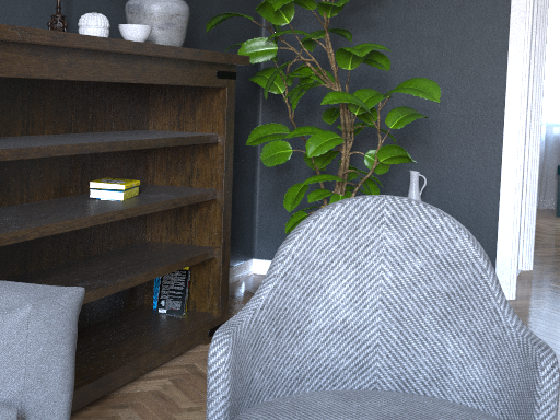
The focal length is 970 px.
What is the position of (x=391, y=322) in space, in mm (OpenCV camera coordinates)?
(235, 237, 2055)

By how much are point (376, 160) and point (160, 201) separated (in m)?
1.03

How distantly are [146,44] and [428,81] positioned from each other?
123 cm

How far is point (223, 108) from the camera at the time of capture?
12.9 feet

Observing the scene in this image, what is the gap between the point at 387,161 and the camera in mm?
4064

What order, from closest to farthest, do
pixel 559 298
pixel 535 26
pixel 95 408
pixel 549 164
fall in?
pixel 95 408
pixel 559 298
pixel 535 26
pixel 549 164

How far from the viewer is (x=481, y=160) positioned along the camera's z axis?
5.04 meters

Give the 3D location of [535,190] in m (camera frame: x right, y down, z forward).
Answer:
(1.55, -0.12, 5.88)

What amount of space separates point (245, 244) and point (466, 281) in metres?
3.47

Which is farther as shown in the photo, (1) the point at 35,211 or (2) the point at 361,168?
(2) the point at 361,168

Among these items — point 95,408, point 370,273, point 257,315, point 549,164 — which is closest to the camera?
point 257,315

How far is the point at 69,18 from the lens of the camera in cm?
356

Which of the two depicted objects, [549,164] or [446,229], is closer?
[446,229]

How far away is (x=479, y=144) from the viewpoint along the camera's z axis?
503 cm

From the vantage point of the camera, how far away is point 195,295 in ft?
13.5

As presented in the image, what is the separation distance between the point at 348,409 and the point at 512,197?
3.28m

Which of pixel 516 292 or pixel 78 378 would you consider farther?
pixel 516 292

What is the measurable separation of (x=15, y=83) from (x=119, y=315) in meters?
1.18

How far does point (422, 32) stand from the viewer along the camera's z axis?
5.07 m

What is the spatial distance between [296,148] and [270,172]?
8.2 inches

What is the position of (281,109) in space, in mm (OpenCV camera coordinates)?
(9, -558, 5385)

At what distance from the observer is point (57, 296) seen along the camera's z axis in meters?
2.02

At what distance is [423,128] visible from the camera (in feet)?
16.8
